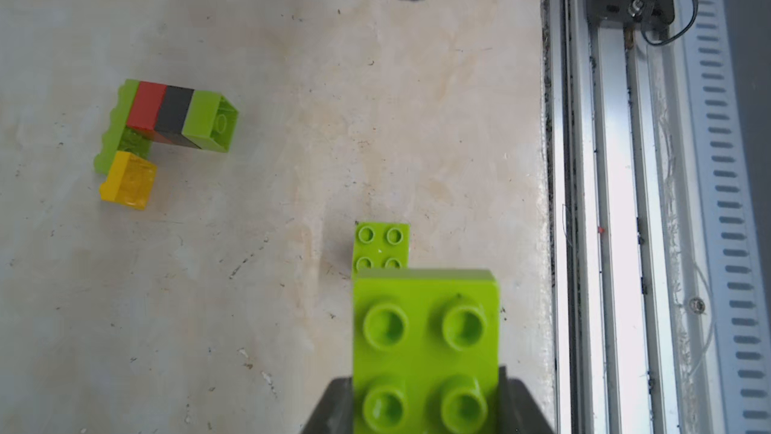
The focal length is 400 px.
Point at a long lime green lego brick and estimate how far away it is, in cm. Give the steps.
Position in the image: (426, 315)
Edge pixels: (353, 384), (497, 385)
Size in pixels = sqrt((497 - 353)**2 + (385 - 384)**2) = 144 px
Actual size ~ 2.8 cm
Depth = focal length * actual size / size in pixels = 400 * 2.8 / 144 = 7.8 cm
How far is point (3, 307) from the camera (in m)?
0.265
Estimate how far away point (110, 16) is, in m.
0.322
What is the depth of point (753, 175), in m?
0.307
